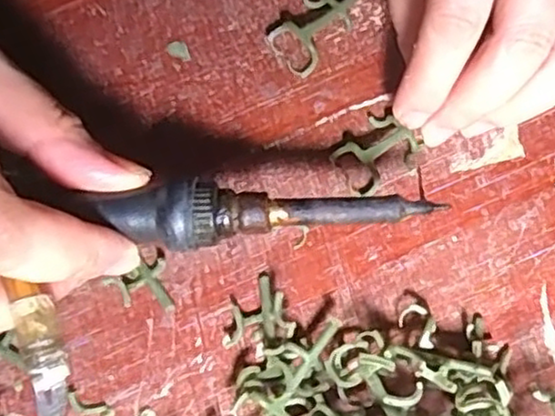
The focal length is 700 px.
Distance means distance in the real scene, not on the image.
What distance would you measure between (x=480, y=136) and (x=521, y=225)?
0.036 m

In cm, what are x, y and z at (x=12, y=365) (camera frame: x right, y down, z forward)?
(-8.8, 5.2, 25.4)

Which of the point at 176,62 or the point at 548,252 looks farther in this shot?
the point at 176,62

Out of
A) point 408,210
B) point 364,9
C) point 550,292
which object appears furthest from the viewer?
point 364,9

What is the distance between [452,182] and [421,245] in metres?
0.026

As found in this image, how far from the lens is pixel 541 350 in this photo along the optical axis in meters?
0.237

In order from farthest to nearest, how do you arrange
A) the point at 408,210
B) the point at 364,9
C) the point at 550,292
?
the point at 364,9 > the point at 550,292 > the point at 408,210

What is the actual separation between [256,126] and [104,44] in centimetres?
6.7

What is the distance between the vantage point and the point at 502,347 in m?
0.238

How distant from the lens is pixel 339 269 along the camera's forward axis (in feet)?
0.817

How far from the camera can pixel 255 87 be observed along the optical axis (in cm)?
26.5

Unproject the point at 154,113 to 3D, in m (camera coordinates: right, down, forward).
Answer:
(-0.045, -0.036, 0.266)

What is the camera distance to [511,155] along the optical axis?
0.824ft

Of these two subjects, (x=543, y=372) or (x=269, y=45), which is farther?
(x=269, y=45)

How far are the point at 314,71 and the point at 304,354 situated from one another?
10.5cm

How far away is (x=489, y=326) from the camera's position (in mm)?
240

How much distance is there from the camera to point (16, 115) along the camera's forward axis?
0.213 m

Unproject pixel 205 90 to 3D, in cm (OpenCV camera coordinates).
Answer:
(-2.7, -4.5, 26.7)

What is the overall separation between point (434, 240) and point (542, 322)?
48 mm

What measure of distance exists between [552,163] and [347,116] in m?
0.079

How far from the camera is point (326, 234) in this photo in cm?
25.2

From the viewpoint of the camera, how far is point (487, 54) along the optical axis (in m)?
0.212

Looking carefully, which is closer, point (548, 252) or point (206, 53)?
point (548, 252)
